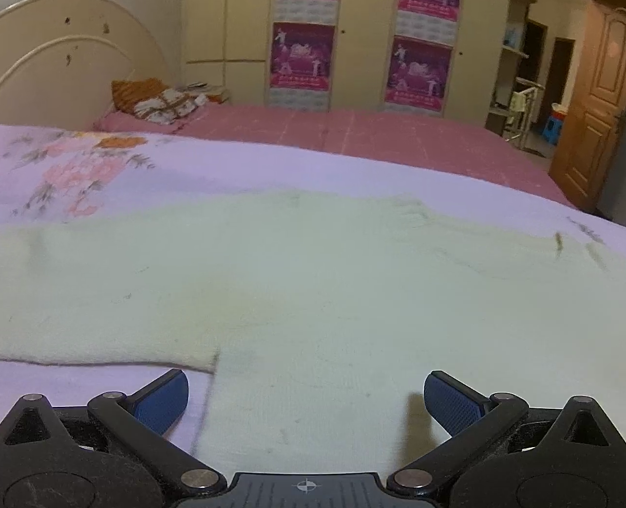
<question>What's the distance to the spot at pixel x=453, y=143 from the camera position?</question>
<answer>1.349 m</answer>
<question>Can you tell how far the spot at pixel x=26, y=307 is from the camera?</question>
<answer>0.157 m</answer>
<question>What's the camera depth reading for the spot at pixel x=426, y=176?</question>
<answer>0.328 m</answer>
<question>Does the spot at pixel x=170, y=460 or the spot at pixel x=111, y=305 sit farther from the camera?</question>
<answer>The spot at pixel x=111, y=305</answer>
